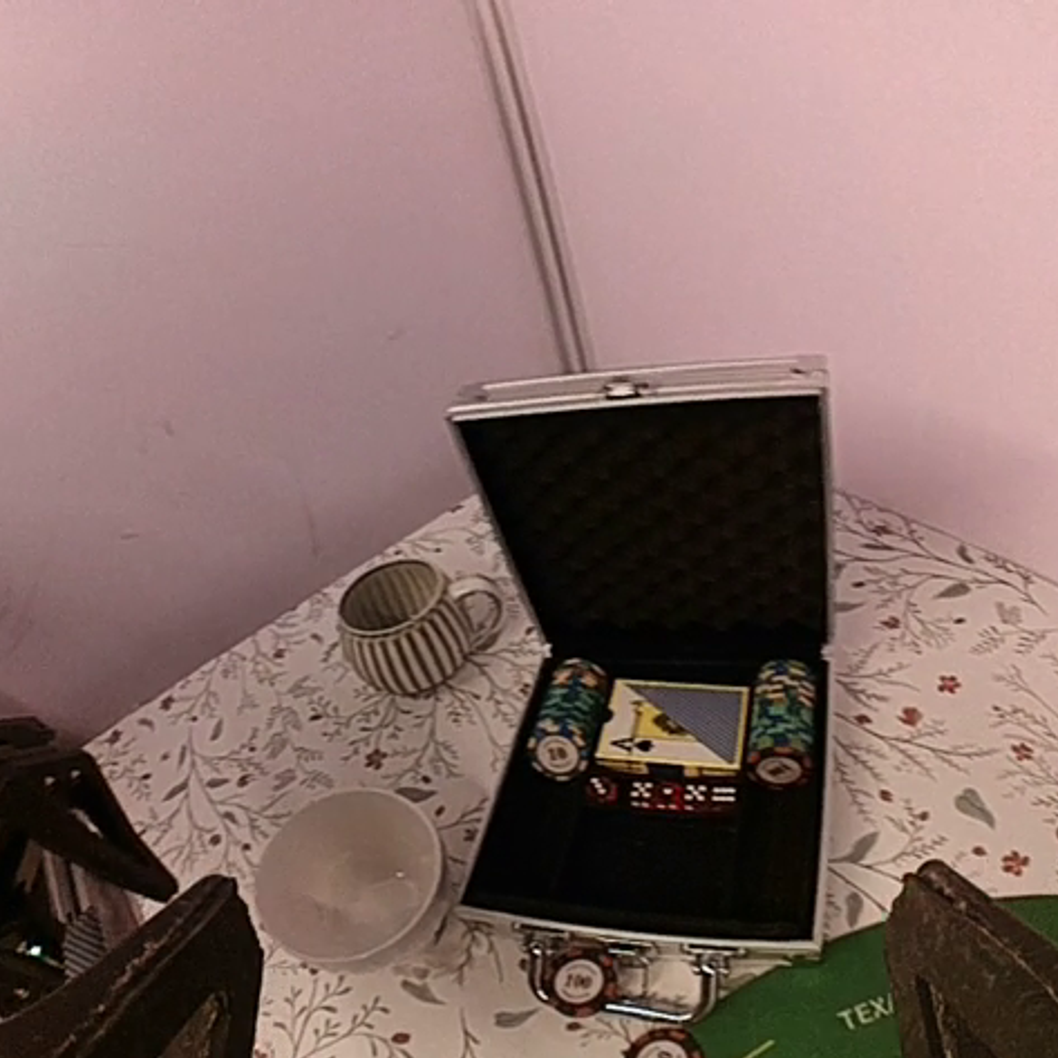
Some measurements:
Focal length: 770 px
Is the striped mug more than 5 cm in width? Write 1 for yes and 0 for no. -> 1
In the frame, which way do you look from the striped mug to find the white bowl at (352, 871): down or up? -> Down
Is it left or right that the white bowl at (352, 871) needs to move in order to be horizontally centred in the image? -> Right
